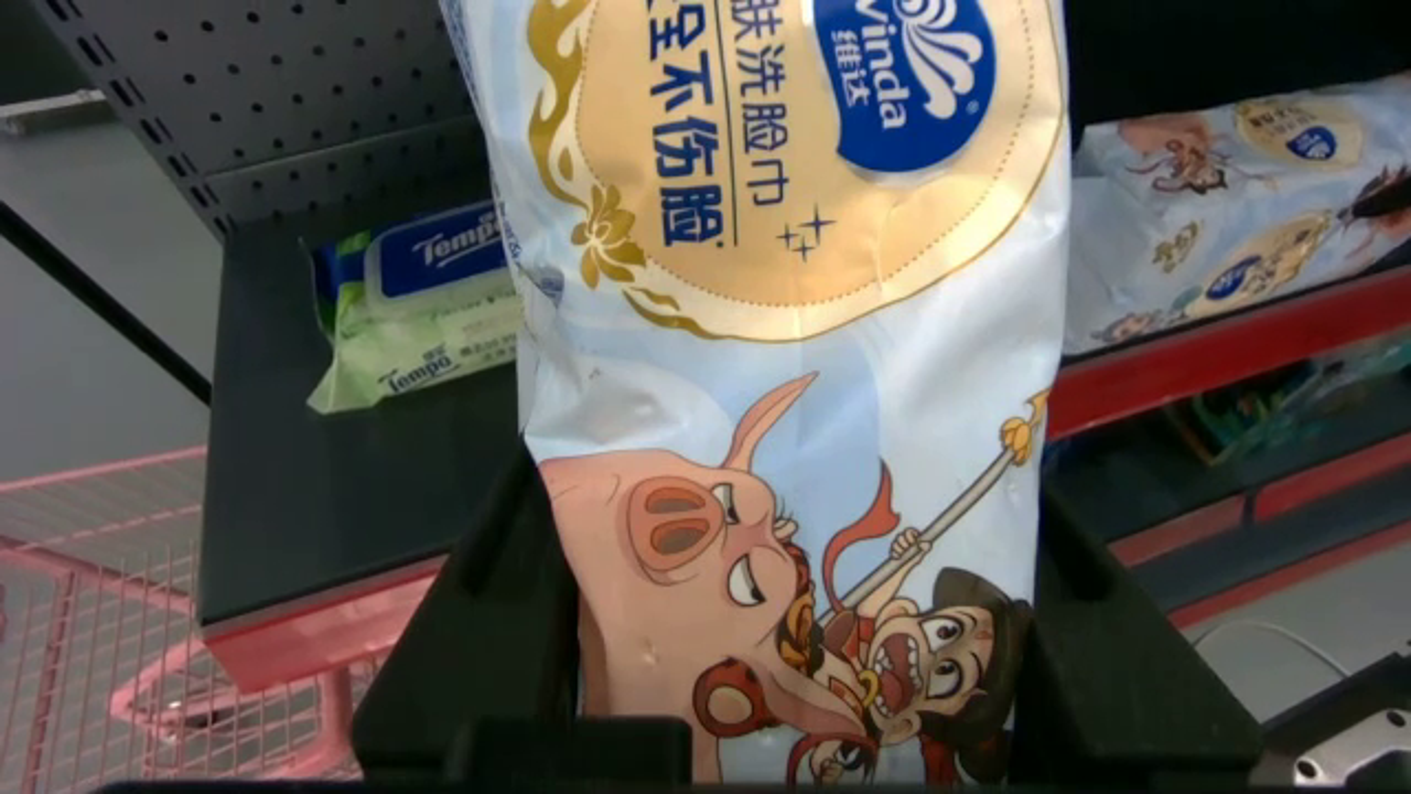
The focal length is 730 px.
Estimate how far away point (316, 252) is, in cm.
44.2
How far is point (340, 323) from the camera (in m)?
0.387
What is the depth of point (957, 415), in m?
0.090
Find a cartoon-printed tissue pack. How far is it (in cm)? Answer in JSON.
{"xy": [1231, 212], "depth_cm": 33.4}
